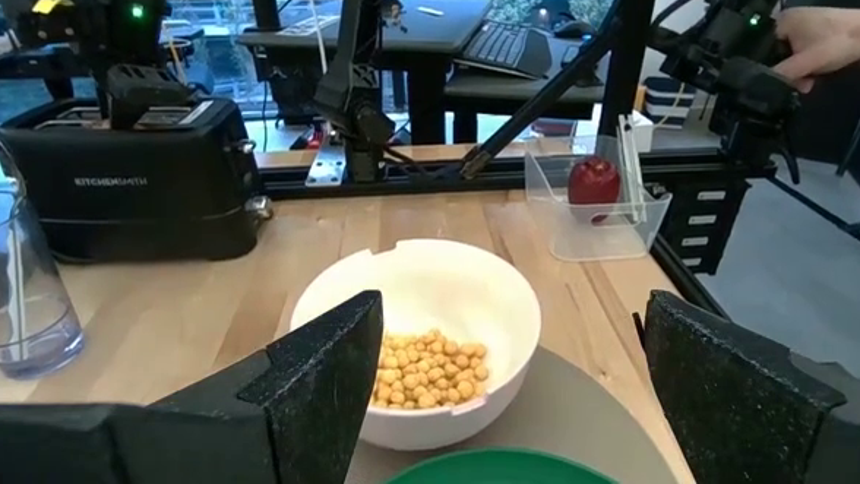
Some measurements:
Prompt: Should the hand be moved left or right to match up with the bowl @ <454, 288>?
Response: left

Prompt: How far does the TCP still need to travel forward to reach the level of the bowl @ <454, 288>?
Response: about 28.6 centimeters

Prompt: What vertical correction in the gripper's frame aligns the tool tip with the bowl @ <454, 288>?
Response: 14.4 centimeters down

